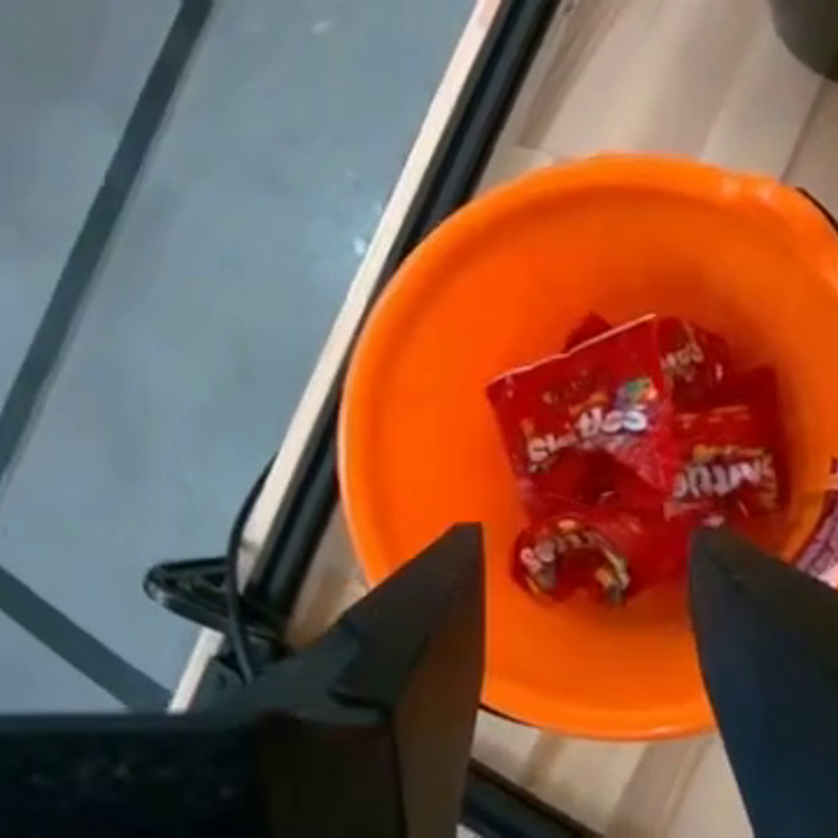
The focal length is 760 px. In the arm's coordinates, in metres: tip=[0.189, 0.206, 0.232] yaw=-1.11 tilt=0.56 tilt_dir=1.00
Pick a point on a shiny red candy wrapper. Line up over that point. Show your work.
Shiny red candy wrapper: at (641, 434)
Going straight down, the gripper lands at: (710, 533)
Error right in the picture ≈ -0.017 m
Error up in the picture ≈ 0.036 m
Picture right, in the arm's axes = (cos(yaw), sin(yaw)) = (cos(-1.11), sin(-1.11)) = (0.445, -0.896)
Picture up, in the arm's axes = (-sin(yaw), cos(yaw)) = (0.896, 0.445)
Move = error right * picture right + error up * picture up = -0.017 * (0.445, -0.896) + 0.036 * (0.896, 0.445) = (0.025, 0.031) m
Goal = tip + move = (0.189, 0.206) + (0.025, 0.031) = (0.214, 0.237) m
Distance to move = sqrt(0.025^2 + 0.031^2) = 0.040 m
Lined up before moving (within 0.02 m)? 0.040 >= 0.02, so no
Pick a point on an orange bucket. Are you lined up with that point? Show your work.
Orange bucket: at (625, 236)
Going straight down, the gripper lands at: (710, 533)
Error right in the picture ≈ -0.016 m
Error up in the picture ≈ 0.098 m
Picture right, in the arm's axes = (cos(yaw), sin(yaw)) = (cos(-1.11), sin(-1.11)) = (0.445, -0.896)
Picture up, in the arm's axes = (-sin(yaw), cos(yaw)) = (0.896, 0.445)
Move = error right * picture right + error up * picture up = -0.016 * (0.445, -0.896) + 0.098 * (0.896, 0.445) = (0.081, 0.058) m
Goal = tip + move = (0.189, 0.206) + (0.081, 0.058) = (0.270, 0.264) m
Distance to move = sqrt(0.081^2 + 0.058^2) = 0.100 m
Lined up (within 0.02 m)? 0.100 >= 0.02, so no
